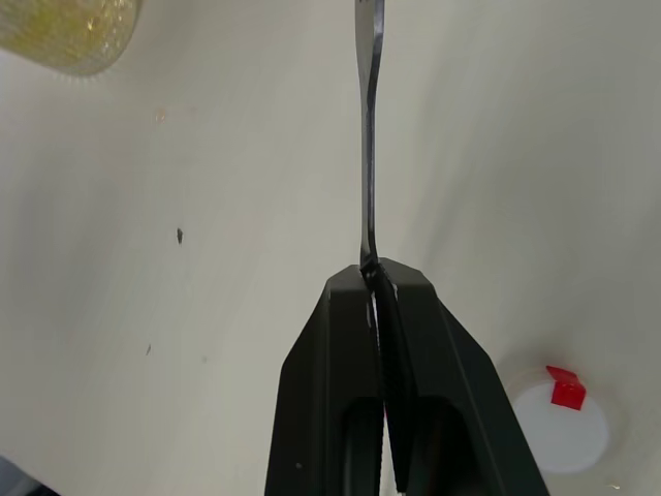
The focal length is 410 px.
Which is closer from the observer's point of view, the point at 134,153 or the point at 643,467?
the point at 643,467

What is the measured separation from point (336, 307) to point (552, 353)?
5.13 inches

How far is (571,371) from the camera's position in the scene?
0.160m

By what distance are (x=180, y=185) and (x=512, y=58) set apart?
0.158 meters

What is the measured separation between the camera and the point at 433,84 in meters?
0.169

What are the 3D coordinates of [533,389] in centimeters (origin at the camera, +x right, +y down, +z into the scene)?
(8.0, 5.7, 15.6)

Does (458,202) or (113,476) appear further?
(113,476)

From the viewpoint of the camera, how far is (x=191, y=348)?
198mm

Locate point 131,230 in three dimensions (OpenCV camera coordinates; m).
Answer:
(-0.098, -0.006, 0.204)

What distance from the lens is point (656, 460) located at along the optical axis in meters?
0.154

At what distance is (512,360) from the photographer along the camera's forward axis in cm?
16.5

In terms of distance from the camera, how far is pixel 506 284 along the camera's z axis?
0.166m

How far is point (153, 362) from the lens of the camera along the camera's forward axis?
203 mm

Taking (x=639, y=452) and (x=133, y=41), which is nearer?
(x=639, y=452)

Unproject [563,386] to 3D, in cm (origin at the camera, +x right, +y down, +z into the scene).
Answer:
(9.0, 5.5, 15.2)

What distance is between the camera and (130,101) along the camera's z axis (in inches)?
7.96

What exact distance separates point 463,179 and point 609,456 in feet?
0.406

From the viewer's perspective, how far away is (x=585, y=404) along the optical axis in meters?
0.157

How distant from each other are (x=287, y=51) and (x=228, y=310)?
12.2 cm

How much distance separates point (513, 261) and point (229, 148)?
13.5cm

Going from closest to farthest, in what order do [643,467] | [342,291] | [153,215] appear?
[342,291]
[643,467]
[153,215]

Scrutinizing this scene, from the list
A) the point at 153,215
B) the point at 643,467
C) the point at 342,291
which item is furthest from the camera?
the point at 153,215

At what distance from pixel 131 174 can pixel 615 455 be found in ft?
0.807
